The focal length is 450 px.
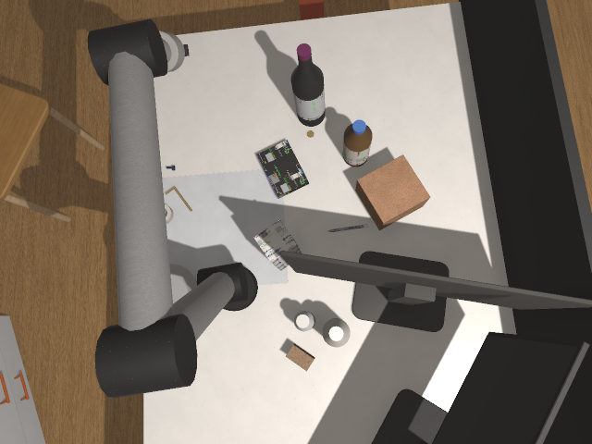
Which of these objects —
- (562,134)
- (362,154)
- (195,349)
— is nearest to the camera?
(195,349)

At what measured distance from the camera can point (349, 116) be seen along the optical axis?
3.987 ft

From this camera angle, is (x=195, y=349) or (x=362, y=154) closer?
(x=195, y=349)

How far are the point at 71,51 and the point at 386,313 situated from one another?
84.97 inches

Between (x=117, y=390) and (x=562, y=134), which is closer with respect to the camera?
(x=117, y=390)

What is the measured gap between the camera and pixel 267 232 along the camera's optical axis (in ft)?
3.204

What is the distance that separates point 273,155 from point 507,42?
0.598 m

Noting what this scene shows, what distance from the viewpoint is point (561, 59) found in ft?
6.908

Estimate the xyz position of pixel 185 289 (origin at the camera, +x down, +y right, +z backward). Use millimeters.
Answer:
(173, -281, -1151)

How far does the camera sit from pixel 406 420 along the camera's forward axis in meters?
1.041

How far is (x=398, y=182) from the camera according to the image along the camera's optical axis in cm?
106.8

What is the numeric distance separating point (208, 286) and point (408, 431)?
589 mm

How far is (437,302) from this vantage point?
1089mm

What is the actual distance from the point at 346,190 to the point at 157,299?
27.83 inches

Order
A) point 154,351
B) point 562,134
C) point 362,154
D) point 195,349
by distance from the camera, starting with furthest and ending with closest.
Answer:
point 362,154
point 562,134
point 195,349
point 154,351

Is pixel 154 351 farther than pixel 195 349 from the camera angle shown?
No

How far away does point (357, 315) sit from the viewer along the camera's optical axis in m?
1.098

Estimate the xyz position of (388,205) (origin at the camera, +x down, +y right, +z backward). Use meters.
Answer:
(-0.038, 0.217, -1.058)

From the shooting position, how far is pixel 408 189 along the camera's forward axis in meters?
1.062

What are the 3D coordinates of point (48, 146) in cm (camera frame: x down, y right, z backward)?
(-37.3, -122.4, -223.7)

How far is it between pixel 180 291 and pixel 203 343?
5.58 inches

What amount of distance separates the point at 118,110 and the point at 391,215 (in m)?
0.641

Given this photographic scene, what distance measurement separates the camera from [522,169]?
0.961 m
